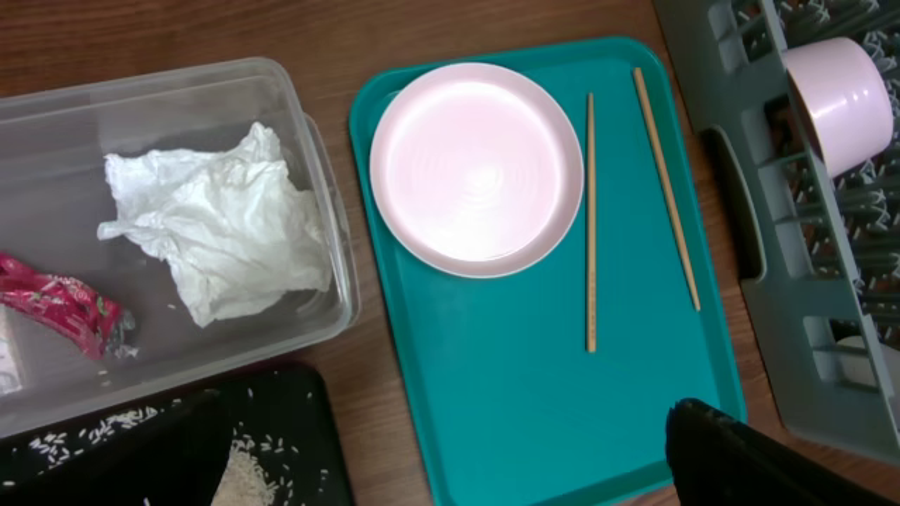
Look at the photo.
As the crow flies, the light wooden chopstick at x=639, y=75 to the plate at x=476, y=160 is 0.19 m.
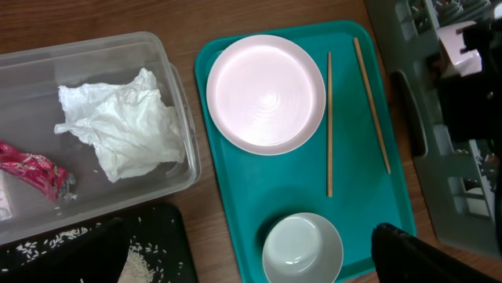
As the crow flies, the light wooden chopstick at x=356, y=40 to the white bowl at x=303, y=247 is 0.36 m.
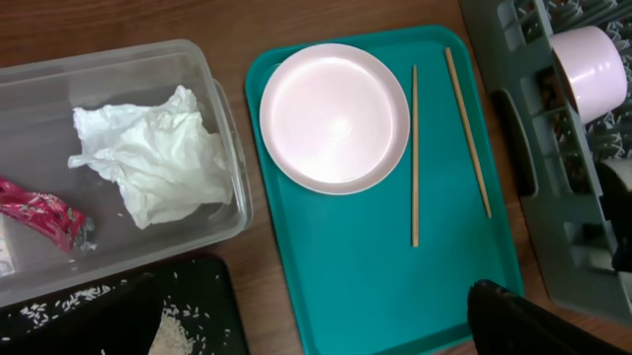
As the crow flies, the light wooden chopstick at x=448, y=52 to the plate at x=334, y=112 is 0.19 m.
